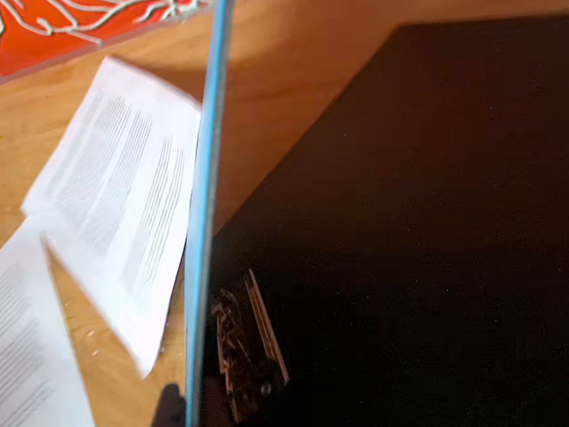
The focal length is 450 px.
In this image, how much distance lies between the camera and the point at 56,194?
1.628 ft

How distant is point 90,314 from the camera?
42.4 centimetres

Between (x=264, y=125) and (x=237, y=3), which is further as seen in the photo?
(x=237, y=3)

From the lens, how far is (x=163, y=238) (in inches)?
16.19

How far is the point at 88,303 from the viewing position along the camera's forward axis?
42.8 cm

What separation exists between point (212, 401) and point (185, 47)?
0.443 meters

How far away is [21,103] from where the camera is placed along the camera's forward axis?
588 mm

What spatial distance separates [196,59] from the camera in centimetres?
45.9

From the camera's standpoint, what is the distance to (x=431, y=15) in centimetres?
36.5

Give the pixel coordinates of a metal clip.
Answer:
[248,351]

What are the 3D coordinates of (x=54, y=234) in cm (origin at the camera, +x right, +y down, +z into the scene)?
(-26.2, 2.4, 47.7)

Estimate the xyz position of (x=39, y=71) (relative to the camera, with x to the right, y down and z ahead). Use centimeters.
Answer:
(-37.9, -20.3, 61.8)

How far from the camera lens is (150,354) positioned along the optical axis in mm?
384

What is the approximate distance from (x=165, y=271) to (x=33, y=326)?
6.99 inches

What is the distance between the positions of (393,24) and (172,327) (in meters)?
0.299

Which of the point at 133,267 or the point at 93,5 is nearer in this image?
the point at 133,267

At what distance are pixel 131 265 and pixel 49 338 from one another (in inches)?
4.70

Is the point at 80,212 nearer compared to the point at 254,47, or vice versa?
the point at 254,47
